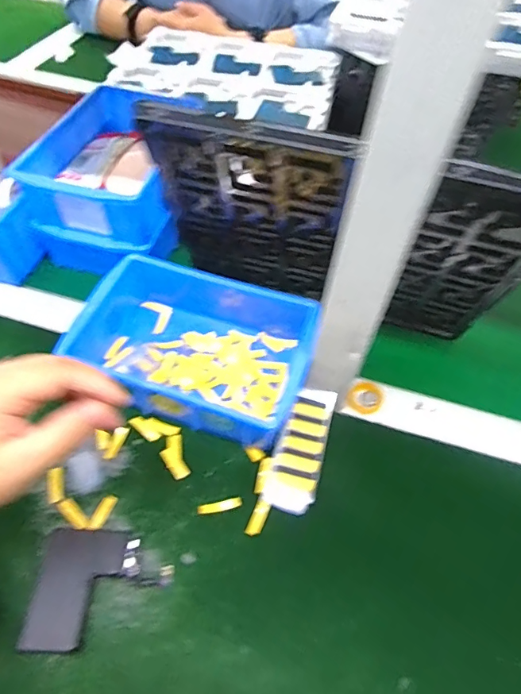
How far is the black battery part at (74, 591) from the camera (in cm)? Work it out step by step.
Edges: (36, 580), (171, 580)
True span ~ 9.6 cm
Apparent span = 171 - 36 = 135 px
Focal length ~ 460 px
Depth = focal length * true span / apparent span = 460 * 9.6 / 135 = 32.7 cm
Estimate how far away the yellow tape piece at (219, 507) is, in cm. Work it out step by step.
Edges: (197, 512), (242, 501)
True span ~ 3.7 cm
Apparent span = sqrt((242 - 197)**2 + (512 - 501)**2) = 46 px
Depth = focal length * true span / apparent span = 460 * 3.7 / 46 = 37.0 cm
